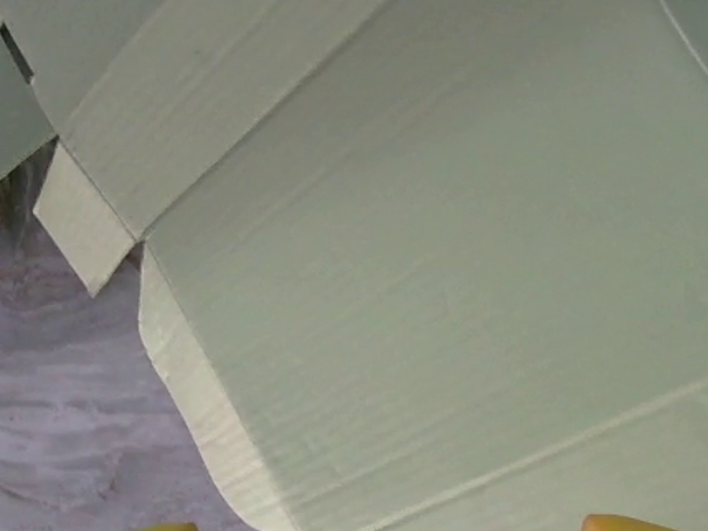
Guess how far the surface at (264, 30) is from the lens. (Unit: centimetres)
16.2 centimetres.

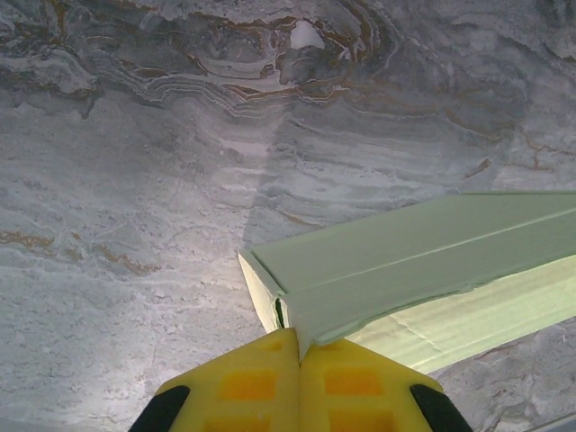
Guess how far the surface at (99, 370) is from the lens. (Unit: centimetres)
18.6 centimetres.

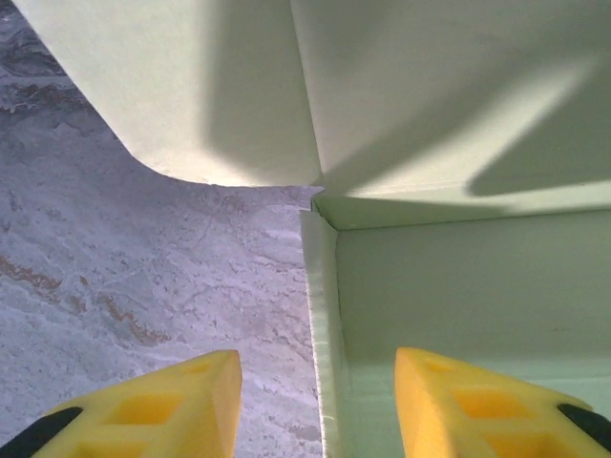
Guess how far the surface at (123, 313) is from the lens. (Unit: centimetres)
15.1 centimetres.

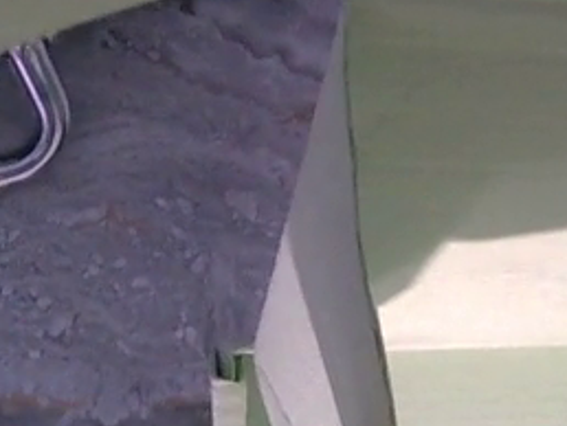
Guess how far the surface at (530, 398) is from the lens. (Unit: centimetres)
19.3 centimetres.

